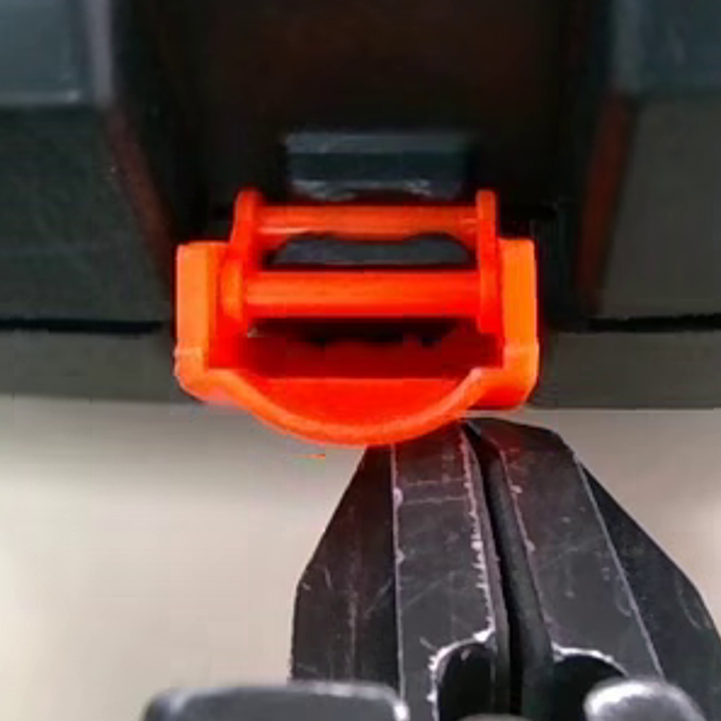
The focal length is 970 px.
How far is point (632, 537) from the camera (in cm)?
7.7
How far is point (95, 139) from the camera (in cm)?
6.6
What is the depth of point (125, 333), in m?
0.087
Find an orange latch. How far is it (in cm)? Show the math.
Location: (358, 353)
Edge pixels: (178, 319), (535, 319)
Apparent size = 535 − 178 = 357 px
Physical size ≈ 2.7 cm
Distance = focal length × physical size / apparent size = 970 × 2.7 / 357 = 7.3 cm
